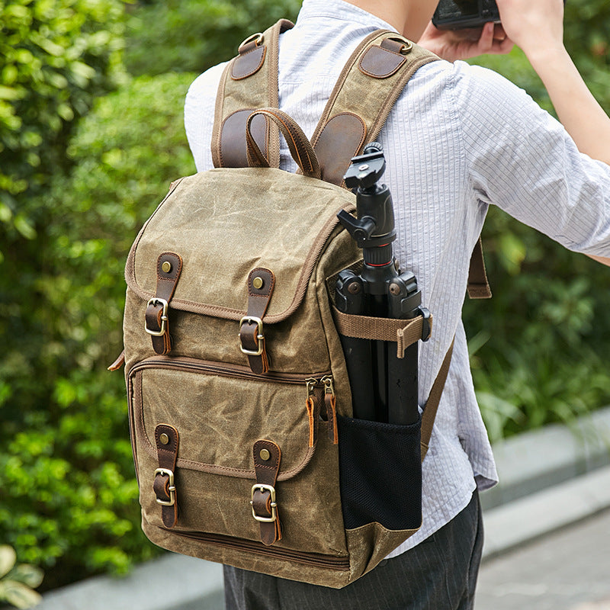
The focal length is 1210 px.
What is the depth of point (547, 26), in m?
1.404
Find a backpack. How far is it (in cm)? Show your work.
Pixel: (270, 341)
Edge pixels: (262, 569), (281, 20)
Apparent size = √((281 - 262)² + (569 - 20)²) = 549 px
Real size ≈ 58.8 cm
Distance = focal length × real size / apparent size = 1210 × 58.8 / 549 = 129.6 cm
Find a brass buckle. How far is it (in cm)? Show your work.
Pixel: (162, 316)
Edge pixels: (156, 336), (159, 298)
Apparent size = √((159 - 156)² + (336 - 298)²) = 38 px
Real size ≈ 4.2 cm
Distance = focal length × real size / apparent size = 1210 × 4.2 / 38 = 133.7 cm
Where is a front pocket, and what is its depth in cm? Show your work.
Pixel: (229, 446)
Edge pixels: (128, 376), (343, 530)
Apparent size = √((343 - 128)² + (530 - 376)²) = 264 px
Real size ≈ 28.6 cm
Distance = focal length × real size / apparent size = 1210 × 28.6 / 264 = 131.1 cm
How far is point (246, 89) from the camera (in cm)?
137.0
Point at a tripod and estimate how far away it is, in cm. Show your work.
Pixel: (377, 300)
Edge pixels: (367, 146), (386, 421)
Apparent size = √((386 - 367)² + (421 - 146)²) = 276 px
Real size ≈ 28.1 cm
Distance = focal length × real size / apparent size = 1210 × 28.1 / 276 = 123.2 cm
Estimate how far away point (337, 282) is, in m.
1.243
